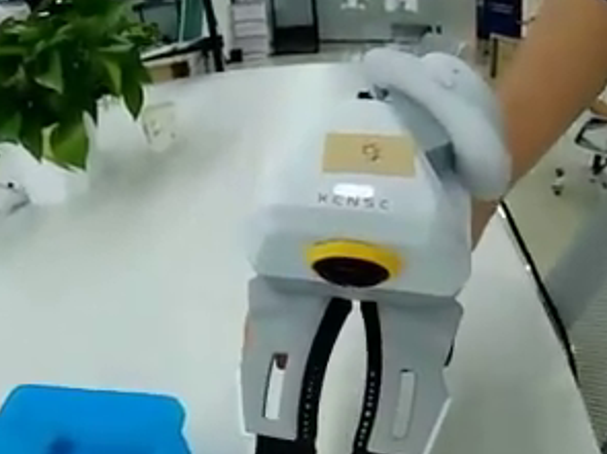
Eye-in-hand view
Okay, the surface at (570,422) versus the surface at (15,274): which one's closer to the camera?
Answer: The surface at (570,422).
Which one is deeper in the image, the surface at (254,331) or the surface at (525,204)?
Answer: The surface at (525,204).
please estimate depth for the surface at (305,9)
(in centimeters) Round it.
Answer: Approximately 603 cm.
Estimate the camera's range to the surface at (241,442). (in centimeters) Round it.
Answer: Approximately 23 cm.
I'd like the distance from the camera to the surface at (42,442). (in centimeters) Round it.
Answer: Approximately 22 cm.
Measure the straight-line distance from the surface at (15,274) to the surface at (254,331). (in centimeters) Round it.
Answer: Approximately 42 cm.
